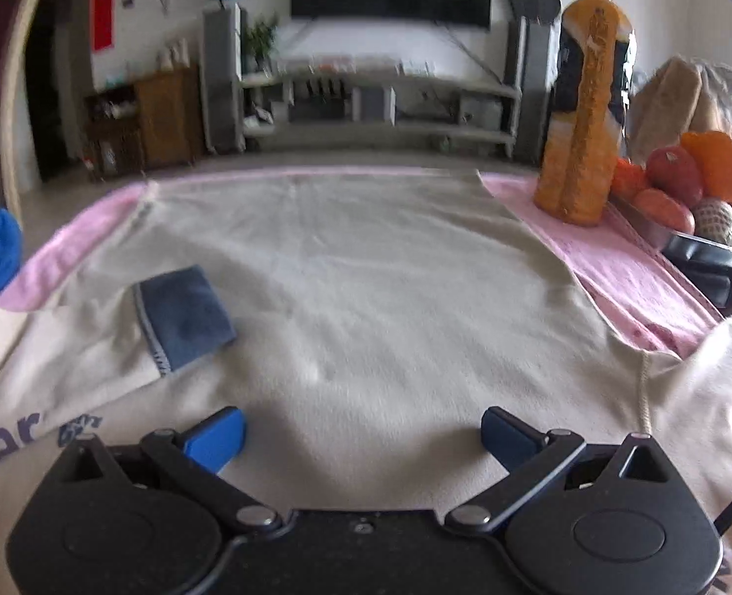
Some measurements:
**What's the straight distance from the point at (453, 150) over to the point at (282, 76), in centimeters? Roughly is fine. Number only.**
117

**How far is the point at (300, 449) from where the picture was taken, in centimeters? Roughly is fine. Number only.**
13

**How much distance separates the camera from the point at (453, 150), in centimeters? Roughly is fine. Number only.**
222

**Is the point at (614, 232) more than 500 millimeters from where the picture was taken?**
no

